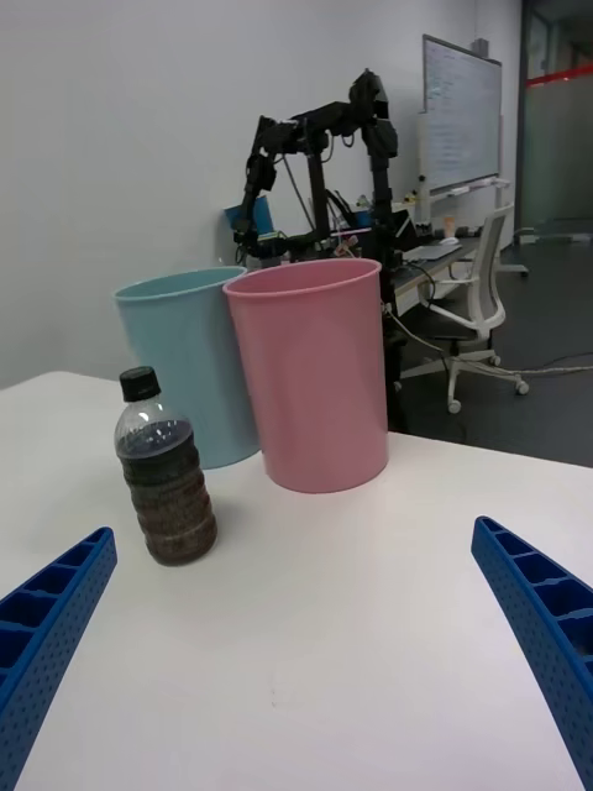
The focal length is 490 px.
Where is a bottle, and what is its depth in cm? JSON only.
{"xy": [159, 460], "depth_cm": 40.5}
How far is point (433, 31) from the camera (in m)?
3.575
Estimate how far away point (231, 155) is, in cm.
213.5
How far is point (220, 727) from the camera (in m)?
0.306
